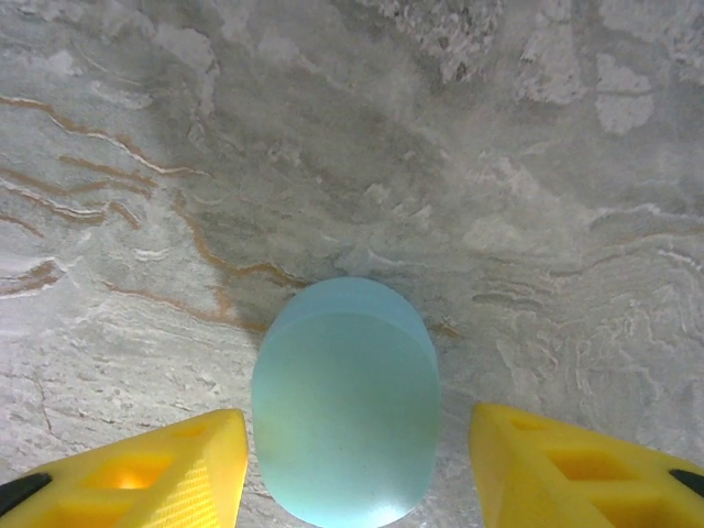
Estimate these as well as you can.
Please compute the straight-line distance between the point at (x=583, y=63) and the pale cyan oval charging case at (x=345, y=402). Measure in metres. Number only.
0.083
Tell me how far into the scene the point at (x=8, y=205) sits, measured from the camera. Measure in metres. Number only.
0.103
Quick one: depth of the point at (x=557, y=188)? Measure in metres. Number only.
0.096
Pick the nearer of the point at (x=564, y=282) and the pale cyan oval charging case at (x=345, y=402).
pale cyan oval charging case at (x=345, y=402)
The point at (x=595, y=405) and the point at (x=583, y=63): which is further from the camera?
point at (x=595, y=405)
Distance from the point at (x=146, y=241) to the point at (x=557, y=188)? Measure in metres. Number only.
0.098
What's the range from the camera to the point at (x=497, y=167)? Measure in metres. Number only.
0.095
